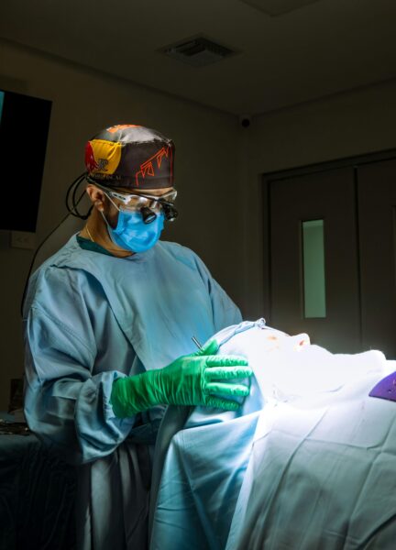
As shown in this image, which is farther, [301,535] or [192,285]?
[192,285]

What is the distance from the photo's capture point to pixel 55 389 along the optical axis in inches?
60.4

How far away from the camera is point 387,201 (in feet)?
12.1

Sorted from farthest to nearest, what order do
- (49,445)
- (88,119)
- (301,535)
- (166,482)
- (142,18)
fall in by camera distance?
(88,119)
(142,18)
(49,445)
(166,482)
(301,535)

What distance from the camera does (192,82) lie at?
3.73 meters

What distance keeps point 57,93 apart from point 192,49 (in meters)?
0.72

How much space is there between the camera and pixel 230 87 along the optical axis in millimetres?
3791

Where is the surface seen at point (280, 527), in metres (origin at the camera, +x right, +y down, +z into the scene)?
(0.13, 0.41, 1.10)

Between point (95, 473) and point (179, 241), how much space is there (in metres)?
2.47

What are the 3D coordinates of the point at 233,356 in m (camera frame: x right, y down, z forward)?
(0.07, 0.17, 1.41)

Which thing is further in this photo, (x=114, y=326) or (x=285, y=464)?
(x=114, y=326)

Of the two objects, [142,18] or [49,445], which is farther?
[142,18]

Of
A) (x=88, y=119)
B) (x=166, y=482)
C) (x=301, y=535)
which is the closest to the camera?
(x=301, y=535)

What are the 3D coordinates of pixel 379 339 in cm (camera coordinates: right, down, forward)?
(98, 35, 365)

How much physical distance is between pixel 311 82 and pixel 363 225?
84cm

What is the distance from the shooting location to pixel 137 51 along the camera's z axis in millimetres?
3307

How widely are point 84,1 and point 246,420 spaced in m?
2.13

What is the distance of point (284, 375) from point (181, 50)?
92.2 inches

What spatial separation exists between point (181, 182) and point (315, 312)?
1097mm

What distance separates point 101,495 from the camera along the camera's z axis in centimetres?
156

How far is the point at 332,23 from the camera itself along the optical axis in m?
2.97

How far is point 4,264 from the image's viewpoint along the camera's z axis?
10.5ft

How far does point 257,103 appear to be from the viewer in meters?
4.06
